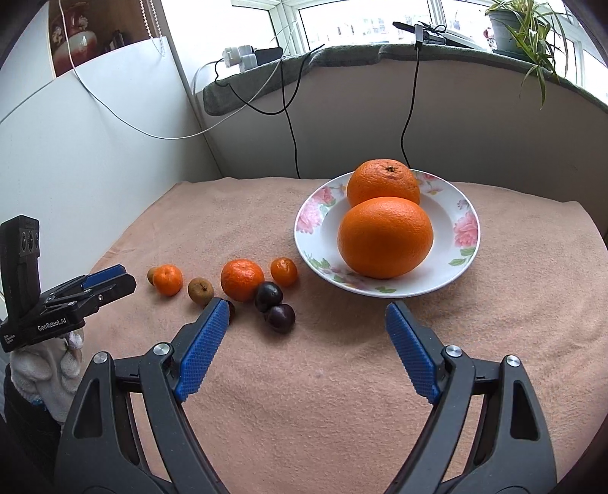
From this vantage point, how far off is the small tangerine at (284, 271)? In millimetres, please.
It's 205 mm away.
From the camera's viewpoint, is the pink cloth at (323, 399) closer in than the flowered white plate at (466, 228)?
Yes
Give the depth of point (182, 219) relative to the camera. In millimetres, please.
Roughly 361 mm.
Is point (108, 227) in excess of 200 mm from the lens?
Yes
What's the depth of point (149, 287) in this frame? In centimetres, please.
Looks like 25 cm.
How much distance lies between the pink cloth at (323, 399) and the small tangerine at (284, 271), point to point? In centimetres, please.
About 11 cm, straight-line.
